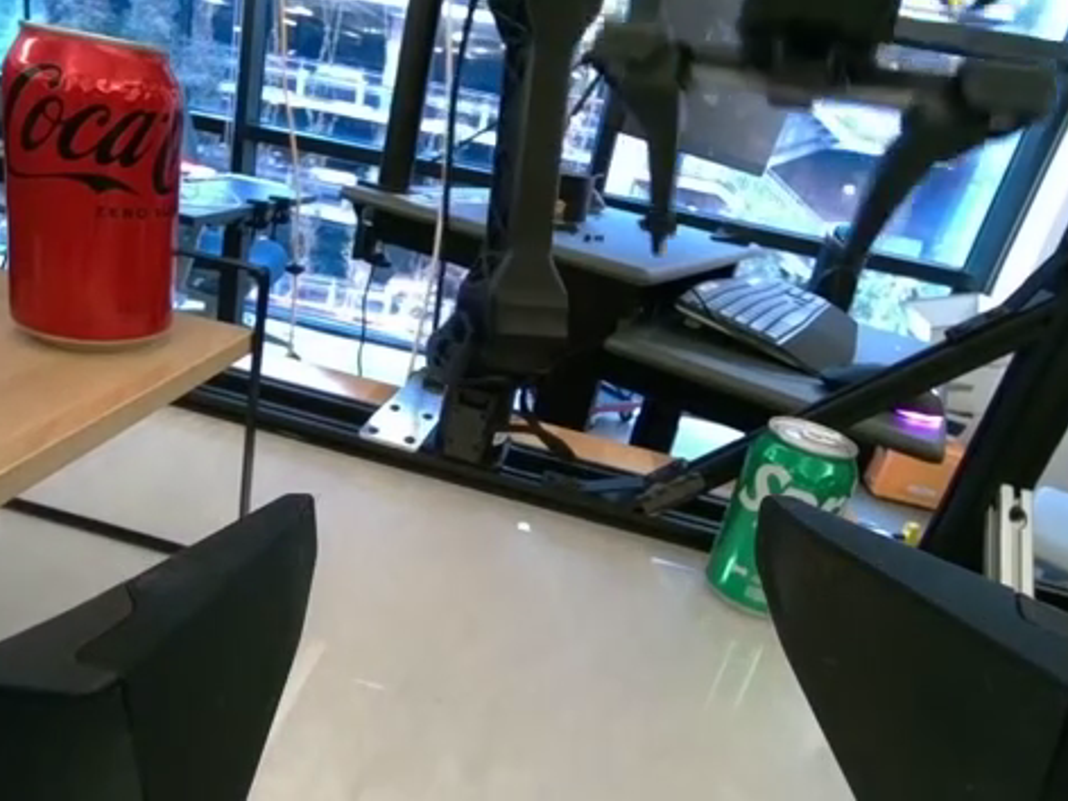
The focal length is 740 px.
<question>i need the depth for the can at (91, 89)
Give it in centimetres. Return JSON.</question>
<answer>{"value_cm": 26.2}</answer>
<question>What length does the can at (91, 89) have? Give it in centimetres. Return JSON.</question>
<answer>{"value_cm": 11.7}</answer>
